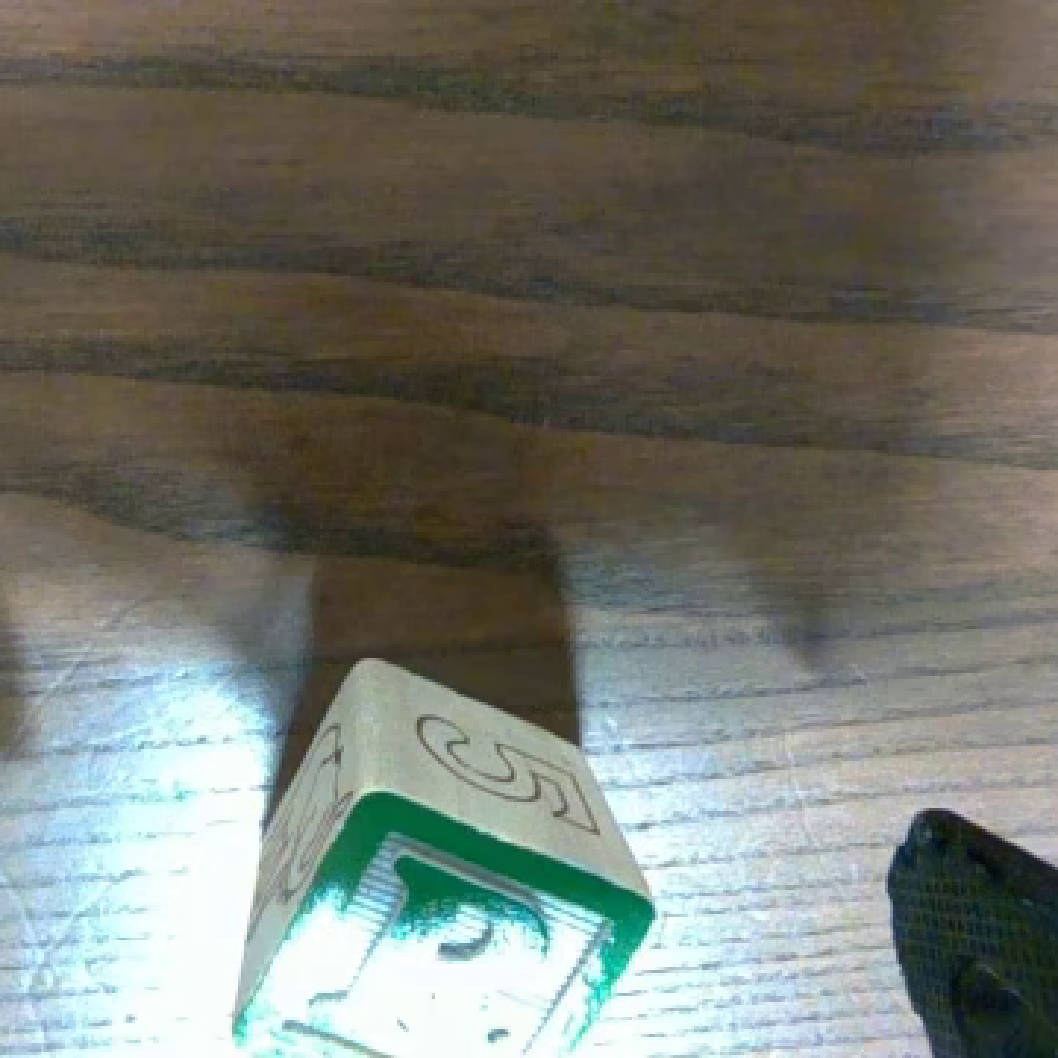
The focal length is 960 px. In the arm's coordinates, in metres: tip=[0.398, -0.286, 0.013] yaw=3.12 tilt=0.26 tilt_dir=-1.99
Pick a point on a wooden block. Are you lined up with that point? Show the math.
Wooden block: pixel (454, 897)
Spot straight below the gripper: (414, 867)
Gap right in the image ≈ 0.002 m
Gap up in the image ≈ 0.004 m
Image right, in the arm's axes = (cos(yaw), sin(yaw)) = (cos(3.12), sin(3.12)) = (-1.000, 0.022)
Image up, in the arm's axes = (-sin(yaw), cos(yaw)) = (-0.022, -1.000)
Move = gap right × image right + gap up × image up = 0.002 × (-1.000, 0.022) + 0.004 × (-0.022, -1.000) = (-0.002, -0.004) m
Goal = tip + move = (0.398, -0.286) + (-0.002, -0.004) = (0.396, -0.290) m
Distance to move = √((-0.002)² + (-0.004)²) = 0.004 m
Lined up (within 0.02 m)? 0.004 < 0.02, so yes
